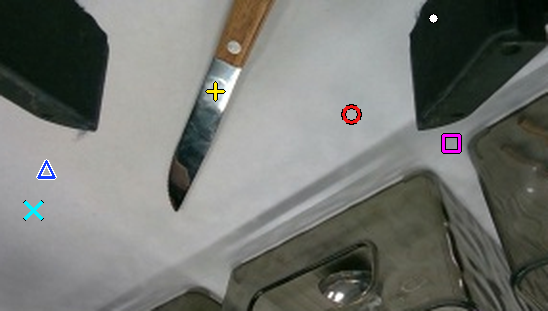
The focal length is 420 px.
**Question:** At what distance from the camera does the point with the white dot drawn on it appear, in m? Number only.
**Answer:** 0.080

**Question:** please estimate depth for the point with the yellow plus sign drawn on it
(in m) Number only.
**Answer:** 0.193

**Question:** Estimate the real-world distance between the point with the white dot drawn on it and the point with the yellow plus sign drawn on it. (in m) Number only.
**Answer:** 0.127

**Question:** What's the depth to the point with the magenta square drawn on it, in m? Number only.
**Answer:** 0.197

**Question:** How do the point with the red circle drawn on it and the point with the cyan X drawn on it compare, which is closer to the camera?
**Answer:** point with the red circle drawn on it

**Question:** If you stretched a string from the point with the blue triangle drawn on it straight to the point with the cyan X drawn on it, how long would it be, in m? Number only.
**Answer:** 0.042

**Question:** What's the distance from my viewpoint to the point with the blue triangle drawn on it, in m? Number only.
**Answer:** 0.246

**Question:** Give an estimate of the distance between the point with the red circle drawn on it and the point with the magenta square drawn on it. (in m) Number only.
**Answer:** 0.051

